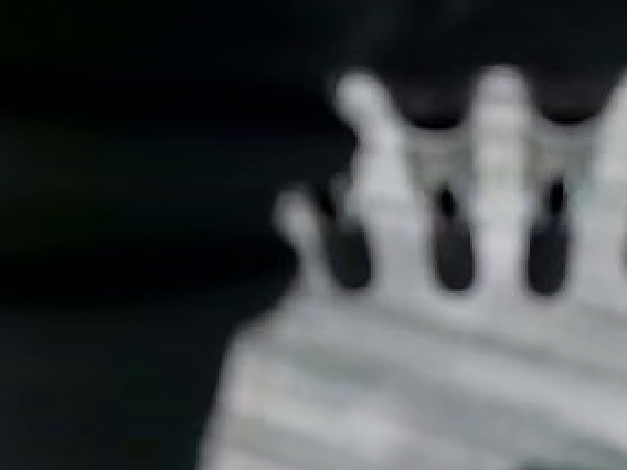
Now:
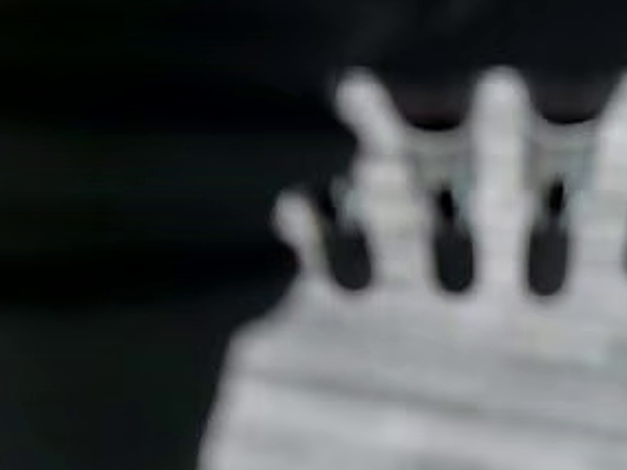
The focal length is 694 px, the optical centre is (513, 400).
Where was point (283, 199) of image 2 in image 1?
on the gripper
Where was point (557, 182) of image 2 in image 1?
on the gripper
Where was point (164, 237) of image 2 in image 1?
on the gripper
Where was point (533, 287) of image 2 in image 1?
on the gripper
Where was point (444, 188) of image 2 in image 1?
on the gripper
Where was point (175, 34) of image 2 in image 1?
on the gripper
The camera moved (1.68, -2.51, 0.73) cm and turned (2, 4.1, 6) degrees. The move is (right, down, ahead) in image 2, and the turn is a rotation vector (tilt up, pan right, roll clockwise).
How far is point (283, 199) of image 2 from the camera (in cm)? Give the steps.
Match in image 1: it moves with the camera, so can't triangulate
Estimated depth ≈ 7.4 cm
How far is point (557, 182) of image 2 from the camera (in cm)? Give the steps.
Match in image 1: it moves with the camera, so can't triangulate
Estimated depth ≈ 15.1 cm
